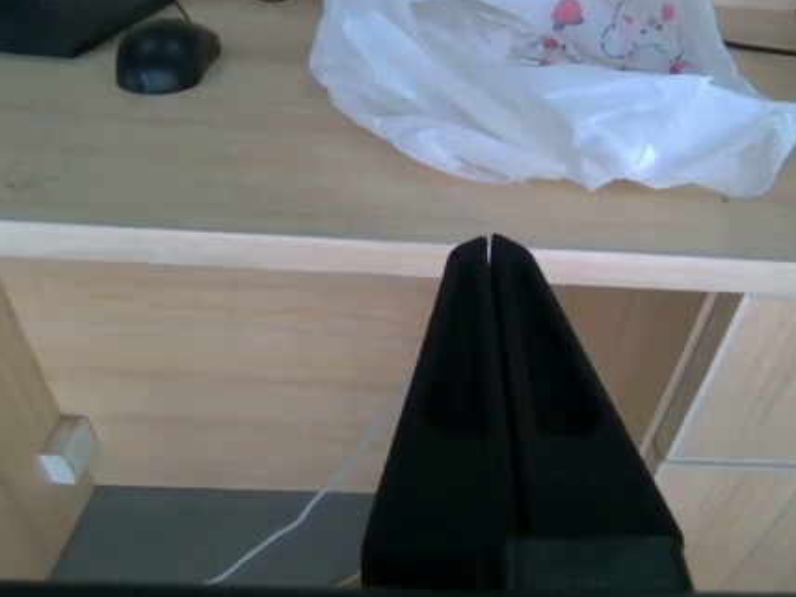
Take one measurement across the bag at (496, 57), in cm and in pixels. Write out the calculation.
Physical span ≈ 24.4 cm
Endpoints: (313, 50), (733, 68)
Span in pixels = √((733 - 313)² + (68 - 50)²) = 420 px
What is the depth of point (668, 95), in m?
0.22
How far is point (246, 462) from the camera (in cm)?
110.9
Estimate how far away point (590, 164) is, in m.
0.23
